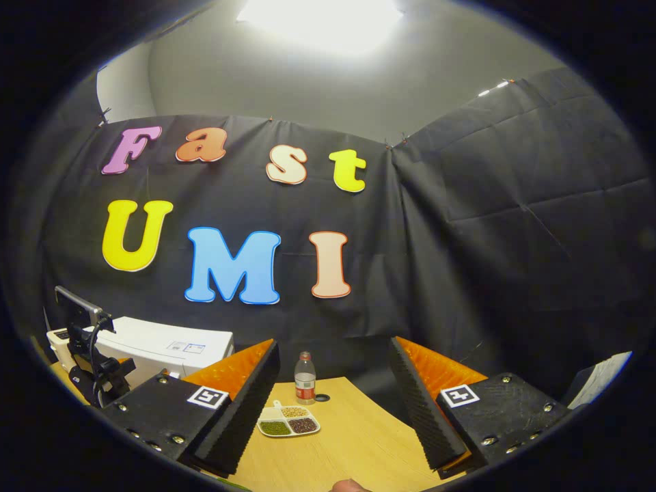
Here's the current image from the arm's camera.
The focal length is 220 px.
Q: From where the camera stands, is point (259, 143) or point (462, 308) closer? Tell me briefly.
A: In the depth comparison of point (259, 143) and point (462, 308), the closer one is point (462, 308).
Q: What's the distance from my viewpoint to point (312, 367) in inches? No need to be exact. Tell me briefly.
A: Seen from the camera, point (312, 367) lies at a depth of 22 in.
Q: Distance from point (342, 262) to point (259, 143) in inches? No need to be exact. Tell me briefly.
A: Measured in 3D, the distance from point (259, 143) to point (342, 262) is 28 in.
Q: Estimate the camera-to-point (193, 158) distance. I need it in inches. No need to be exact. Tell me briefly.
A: Point (193, 158) sits 29 in from the camera.
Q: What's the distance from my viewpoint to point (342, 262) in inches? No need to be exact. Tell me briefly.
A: Point (342, 262) lies at roughly 34 in from the camera.
